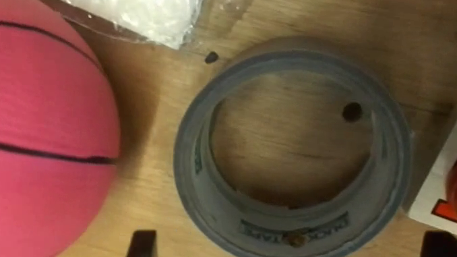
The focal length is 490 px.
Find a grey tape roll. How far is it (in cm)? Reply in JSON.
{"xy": [280, 236], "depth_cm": 22.2}
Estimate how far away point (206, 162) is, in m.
0.232
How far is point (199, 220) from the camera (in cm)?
20.8
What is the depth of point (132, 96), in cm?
24.5
